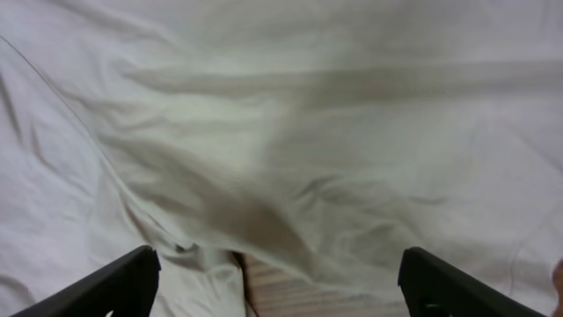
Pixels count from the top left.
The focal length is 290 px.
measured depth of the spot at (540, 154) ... 181 mm
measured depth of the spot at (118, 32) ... 217 mm
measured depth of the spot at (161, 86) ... 220 mm
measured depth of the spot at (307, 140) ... 208 mm
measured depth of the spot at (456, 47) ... 177 mm
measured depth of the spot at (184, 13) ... 205 mm
